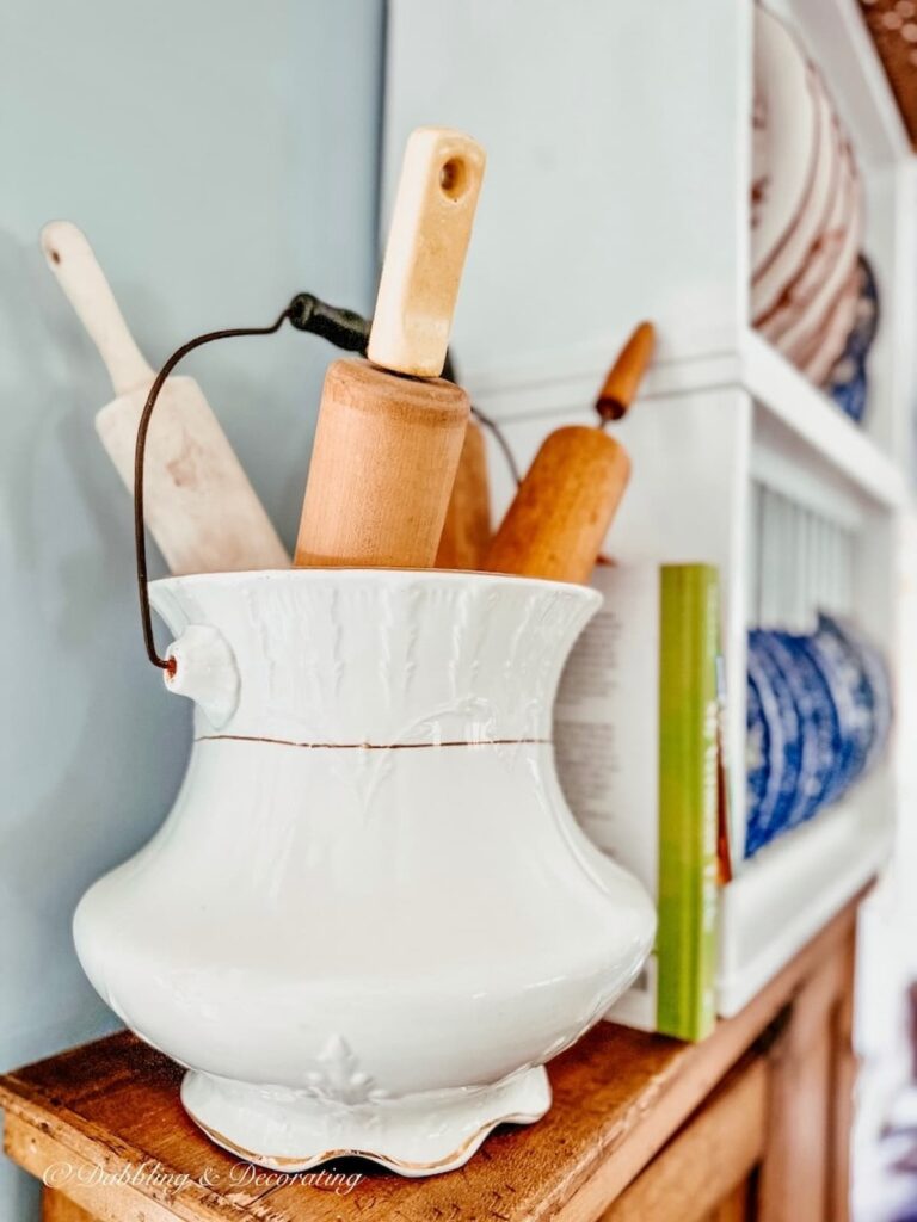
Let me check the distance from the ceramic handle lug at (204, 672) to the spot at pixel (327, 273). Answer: It's about 395 millimeters.
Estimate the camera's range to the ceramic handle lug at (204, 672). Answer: It's roughly 639 millimeters from the lens.
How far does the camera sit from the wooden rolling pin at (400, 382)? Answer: Roughly 617 millimeters from the viewpoint.
